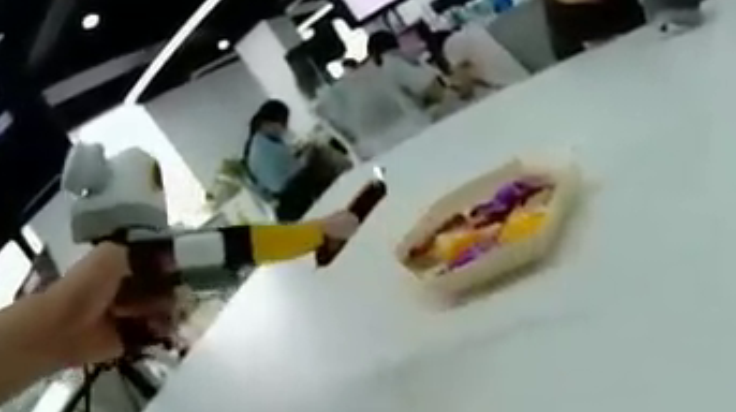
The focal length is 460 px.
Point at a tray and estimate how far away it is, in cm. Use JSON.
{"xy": [543, 230], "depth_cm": 37.3}
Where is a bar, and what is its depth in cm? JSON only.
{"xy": [361, 209], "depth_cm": 31.1}
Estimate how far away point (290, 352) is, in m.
0.527
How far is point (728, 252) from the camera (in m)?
0.249
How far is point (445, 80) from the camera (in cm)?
205.7
